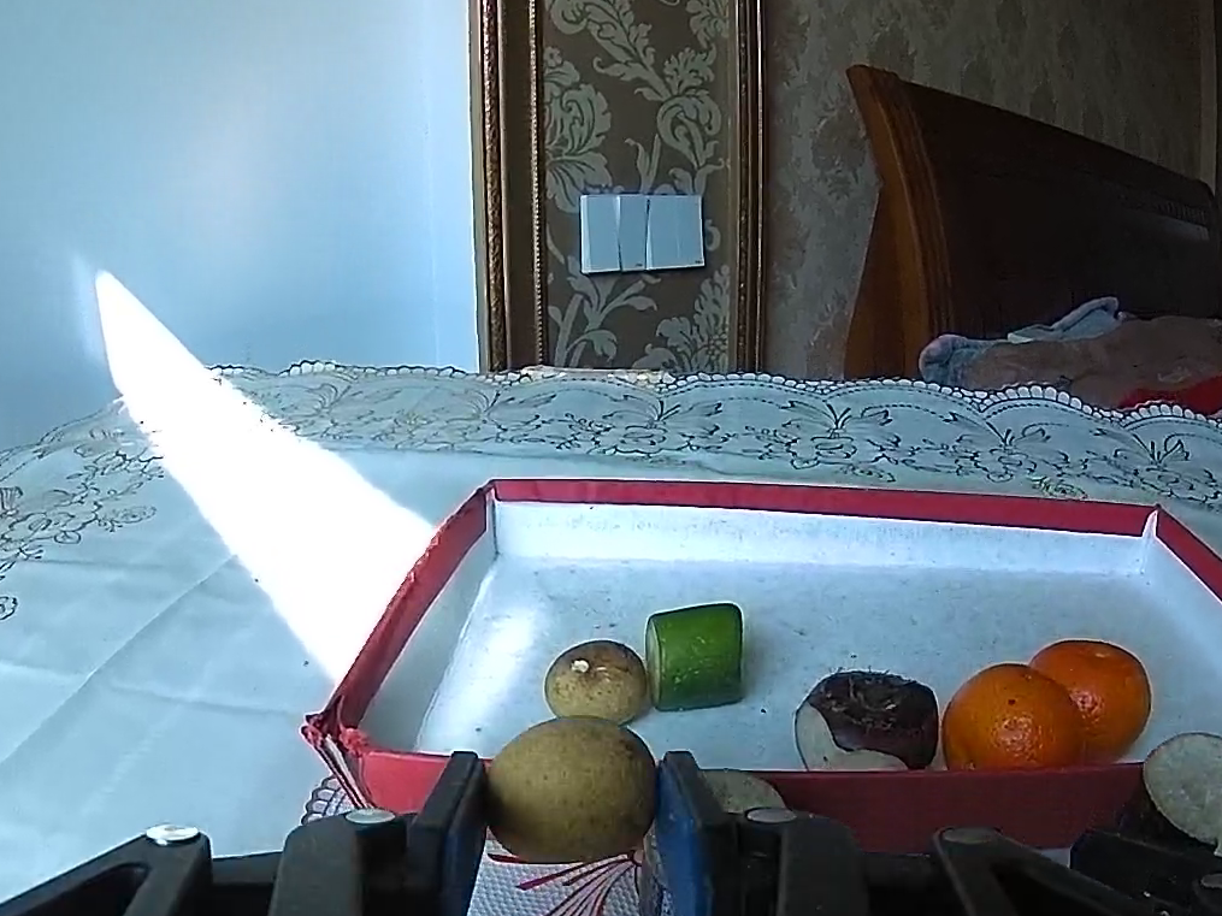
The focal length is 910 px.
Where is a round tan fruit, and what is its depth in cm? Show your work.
Location: (568, 786)
Endpoints: (571, 717), (571, 862)
Size in the image = 862 - 717 = 145 px
True size ≈ 2.4 cm
Depth = focal length * true size / size in the image = 910 * 2.4 / 145 = 15.1 cm
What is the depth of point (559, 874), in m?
0.22
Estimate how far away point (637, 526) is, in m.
0.38
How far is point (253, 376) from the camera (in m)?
0.73
